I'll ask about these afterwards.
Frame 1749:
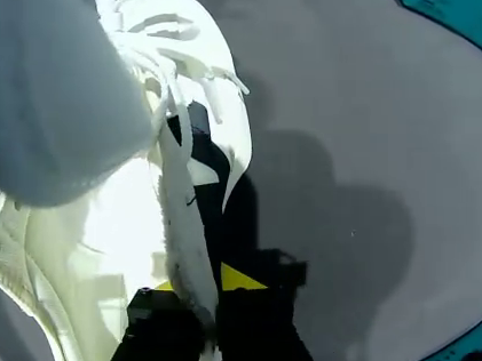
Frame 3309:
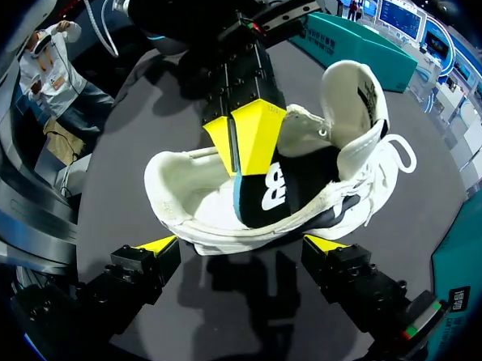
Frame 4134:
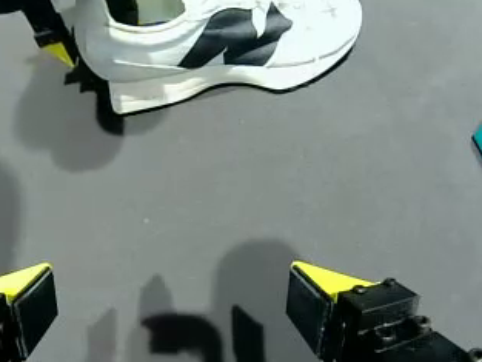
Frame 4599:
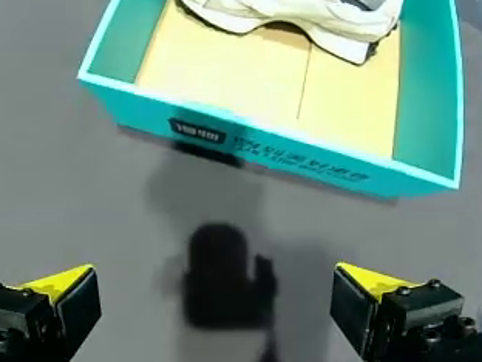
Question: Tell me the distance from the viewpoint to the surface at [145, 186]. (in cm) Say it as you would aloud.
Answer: thirty-seven centimetres

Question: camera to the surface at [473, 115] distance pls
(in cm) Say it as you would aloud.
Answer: forty-five centimetres

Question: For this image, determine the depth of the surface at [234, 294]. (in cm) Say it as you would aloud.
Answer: thirty-eight centimetres

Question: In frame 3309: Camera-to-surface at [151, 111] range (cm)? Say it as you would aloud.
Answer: thirty-one centimetres

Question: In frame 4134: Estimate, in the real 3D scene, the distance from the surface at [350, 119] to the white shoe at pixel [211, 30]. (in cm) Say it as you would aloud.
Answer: sixteen centimetres

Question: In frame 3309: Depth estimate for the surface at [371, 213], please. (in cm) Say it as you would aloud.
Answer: fifteen centimetres

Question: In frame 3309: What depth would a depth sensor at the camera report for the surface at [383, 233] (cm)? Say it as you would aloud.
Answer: seventeen centimetres

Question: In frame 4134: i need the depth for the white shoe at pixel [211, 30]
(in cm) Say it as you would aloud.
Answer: twenty-three centimetres

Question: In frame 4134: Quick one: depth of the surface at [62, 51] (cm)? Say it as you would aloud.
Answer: twenty-three centimetres

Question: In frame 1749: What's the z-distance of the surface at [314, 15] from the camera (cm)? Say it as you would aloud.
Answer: eighteen centimetres

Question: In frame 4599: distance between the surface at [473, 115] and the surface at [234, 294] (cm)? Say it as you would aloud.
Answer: forty-eight centimetres

